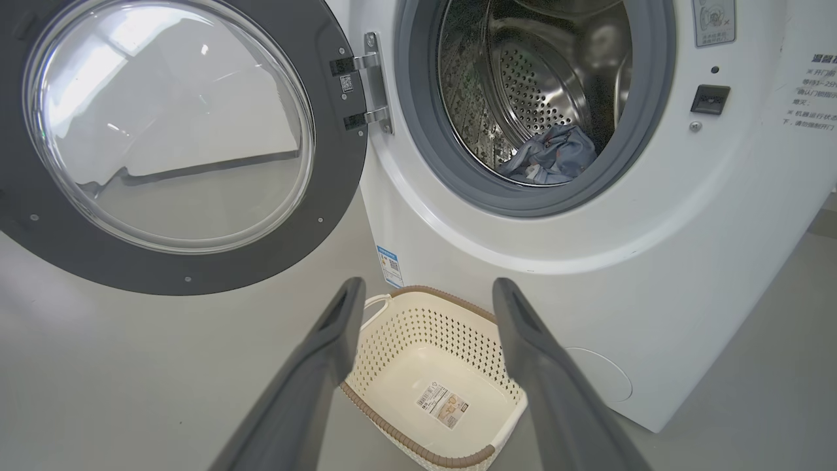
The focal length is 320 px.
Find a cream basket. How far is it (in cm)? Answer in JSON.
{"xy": [428, 357], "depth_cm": 58.0}
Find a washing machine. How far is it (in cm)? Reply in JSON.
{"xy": [207, 115], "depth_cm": 34.8}
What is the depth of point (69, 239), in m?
0.330
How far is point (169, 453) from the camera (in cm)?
48.2
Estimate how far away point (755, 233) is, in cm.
23.7
